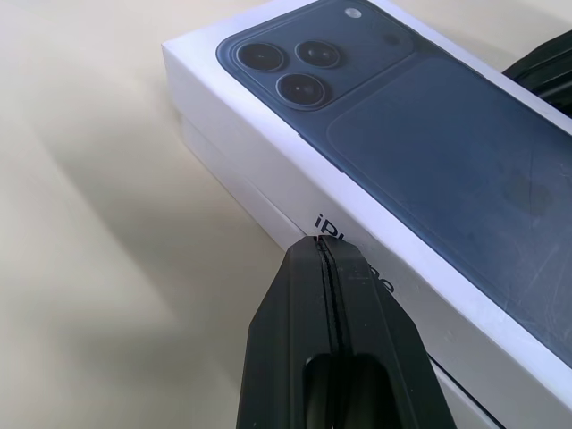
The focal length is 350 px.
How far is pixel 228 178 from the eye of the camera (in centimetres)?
12.6

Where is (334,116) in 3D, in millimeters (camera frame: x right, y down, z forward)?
(14, -29, 102)

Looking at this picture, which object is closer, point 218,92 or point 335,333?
point 335,333

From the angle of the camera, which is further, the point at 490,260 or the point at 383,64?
the point at 383,64

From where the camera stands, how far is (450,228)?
3.54 inches

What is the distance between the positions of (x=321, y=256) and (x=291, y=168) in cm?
2.7

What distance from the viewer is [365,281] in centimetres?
7.1

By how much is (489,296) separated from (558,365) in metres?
0.019

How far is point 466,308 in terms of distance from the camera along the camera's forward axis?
0.259 ft

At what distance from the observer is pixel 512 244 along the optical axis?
9.1 cm

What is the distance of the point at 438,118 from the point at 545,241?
0.154 ft

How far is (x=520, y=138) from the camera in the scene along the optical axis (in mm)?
114

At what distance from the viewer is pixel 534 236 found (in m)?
0.094

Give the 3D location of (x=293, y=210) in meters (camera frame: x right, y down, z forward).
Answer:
(0.002, -0.001, 0.107)

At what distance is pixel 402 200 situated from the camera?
92 mm

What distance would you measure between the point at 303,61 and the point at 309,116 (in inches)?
0.97

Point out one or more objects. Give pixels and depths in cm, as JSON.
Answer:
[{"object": "white box", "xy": [234, 176], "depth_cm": 12.1}]
